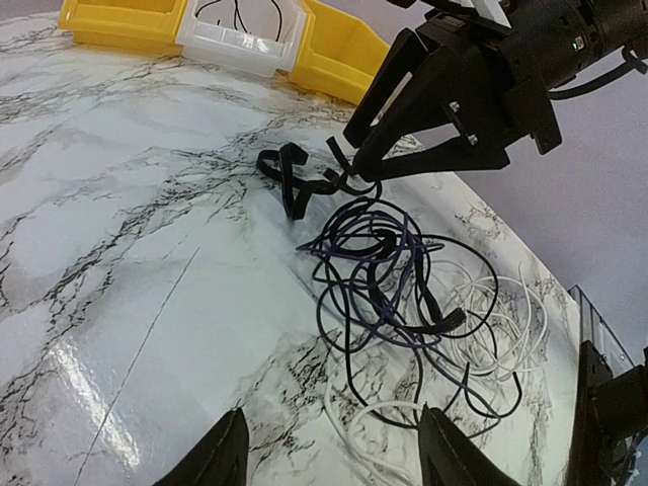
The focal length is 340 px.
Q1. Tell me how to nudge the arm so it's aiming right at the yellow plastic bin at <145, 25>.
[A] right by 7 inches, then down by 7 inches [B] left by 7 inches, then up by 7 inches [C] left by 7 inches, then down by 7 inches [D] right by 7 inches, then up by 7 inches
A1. B

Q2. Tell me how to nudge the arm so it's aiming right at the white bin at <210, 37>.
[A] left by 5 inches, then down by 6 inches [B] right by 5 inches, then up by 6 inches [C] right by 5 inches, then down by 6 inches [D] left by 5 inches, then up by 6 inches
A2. D

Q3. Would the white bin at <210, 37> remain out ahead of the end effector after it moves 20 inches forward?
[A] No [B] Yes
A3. A

